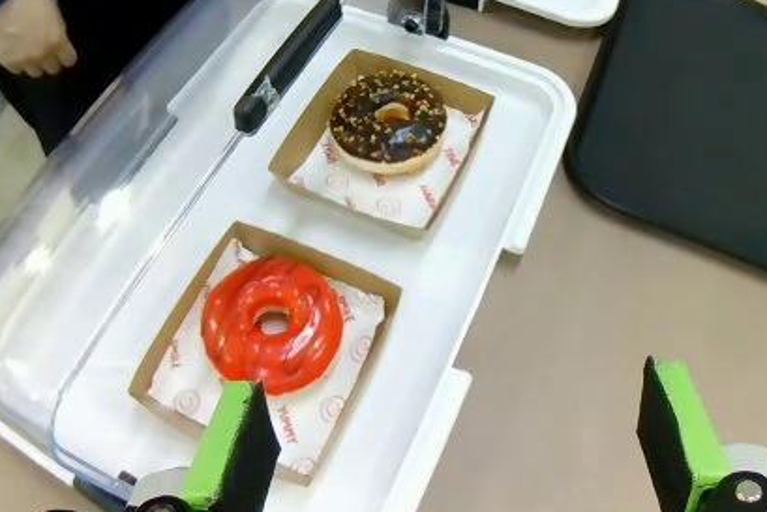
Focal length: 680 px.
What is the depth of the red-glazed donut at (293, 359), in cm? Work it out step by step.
True size ~ 9.2 cm
Edge pixels: (207, 300), (337, 347)
Size in the image = sqrt((337 - 207)**2 + (347 - 300)**2) = 138 px
Depth = focal length * true size / size in the image = 680 * 9.2 / 138 = 45.3 cm
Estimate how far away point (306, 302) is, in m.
0.438
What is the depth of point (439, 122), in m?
0.543
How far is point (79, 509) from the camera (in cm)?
38.4
